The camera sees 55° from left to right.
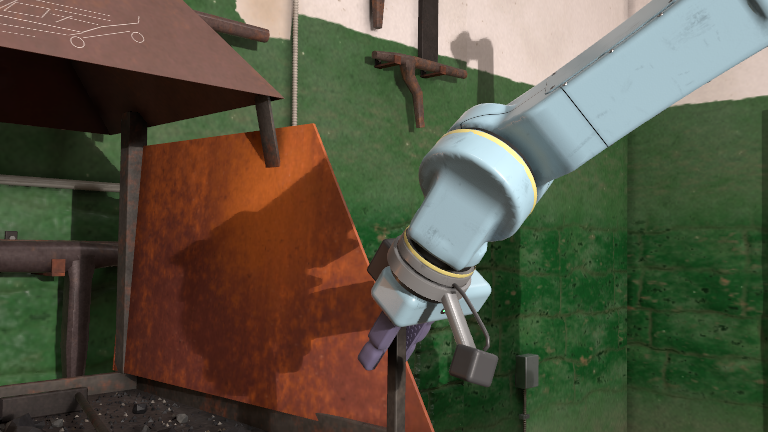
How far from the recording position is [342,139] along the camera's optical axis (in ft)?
6.467

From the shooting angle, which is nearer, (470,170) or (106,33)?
(470,170)

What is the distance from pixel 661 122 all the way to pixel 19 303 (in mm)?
2526

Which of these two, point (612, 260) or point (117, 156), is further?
point (612, 260)

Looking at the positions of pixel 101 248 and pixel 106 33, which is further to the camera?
pixel 101 248

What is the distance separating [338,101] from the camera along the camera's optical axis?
196.4 cm

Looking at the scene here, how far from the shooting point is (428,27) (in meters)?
2.197

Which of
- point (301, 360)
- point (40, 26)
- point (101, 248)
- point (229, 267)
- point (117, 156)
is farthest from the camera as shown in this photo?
point (117, 156)

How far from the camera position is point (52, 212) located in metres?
1.432

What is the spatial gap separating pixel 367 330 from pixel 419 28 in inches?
61.49

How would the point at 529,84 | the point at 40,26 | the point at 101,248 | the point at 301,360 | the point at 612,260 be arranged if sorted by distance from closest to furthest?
the point at 40,26, the point at 301,360, the point at 101,248, the point at 529,84, the point at 612,260

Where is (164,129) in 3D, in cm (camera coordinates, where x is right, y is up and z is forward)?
(-48.1, 19.0, 160.3)

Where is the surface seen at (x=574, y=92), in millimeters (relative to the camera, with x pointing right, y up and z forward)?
(122, 79, 469)

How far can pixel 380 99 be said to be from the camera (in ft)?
6.814

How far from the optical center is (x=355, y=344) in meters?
0.799

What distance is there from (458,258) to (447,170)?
0.067 m

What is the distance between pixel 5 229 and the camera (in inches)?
53.87

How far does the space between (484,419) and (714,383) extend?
3.473ft

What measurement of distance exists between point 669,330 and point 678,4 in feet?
9.147

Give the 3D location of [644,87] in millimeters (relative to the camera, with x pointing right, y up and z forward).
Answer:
(163, 80, 457)

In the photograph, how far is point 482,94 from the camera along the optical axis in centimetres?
241.3

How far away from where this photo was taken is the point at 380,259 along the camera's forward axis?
600mm

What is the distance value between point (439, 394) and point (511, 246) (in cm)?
59.0
